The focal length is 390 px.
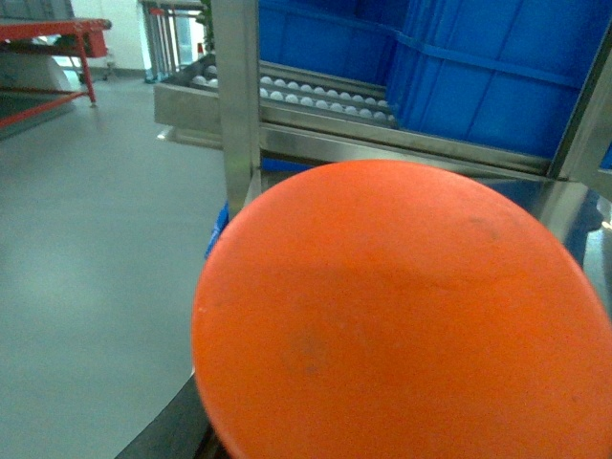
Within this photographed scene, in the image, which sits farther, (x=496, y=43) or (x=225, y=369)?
(x=496, y=43)

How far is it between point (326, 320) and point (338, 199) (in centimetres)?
2.6

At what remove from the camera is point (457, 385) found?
0.061 meters

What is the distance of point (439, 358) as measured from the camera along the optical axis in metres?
0.062

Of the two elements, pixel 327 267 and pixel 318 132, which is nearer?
pixel 327 267

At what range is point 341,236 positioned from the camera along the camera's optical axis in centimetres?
7.2

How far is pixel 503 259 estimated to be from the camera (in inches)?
2.82

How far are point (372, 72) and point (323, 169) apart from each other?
1191 millimetres

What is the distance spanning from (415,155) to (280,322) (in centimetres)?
70.6

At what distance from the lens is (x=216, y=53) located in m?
0.589

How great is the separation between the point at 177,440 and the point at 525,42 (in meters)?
0.836

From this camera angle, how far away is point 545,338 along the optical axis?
0.212 ft

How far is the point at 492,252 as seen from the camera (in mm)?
72

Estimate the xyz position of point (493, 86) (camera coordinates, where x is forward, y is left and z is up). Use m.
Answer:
(0.730, -0.341, 0.289)

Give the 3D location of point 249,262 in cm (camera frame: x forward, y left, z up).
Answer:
(7.0, 1.2, -0.4)

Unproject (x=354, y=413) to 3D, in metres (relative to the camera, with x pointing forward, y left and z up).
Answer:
(0.058, -0.006, -0.027)

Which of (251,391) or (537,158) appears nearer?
(251,391)

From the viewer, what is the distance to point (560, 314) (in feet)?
0.220

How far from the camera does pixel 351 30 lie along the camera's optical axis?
1089 mm
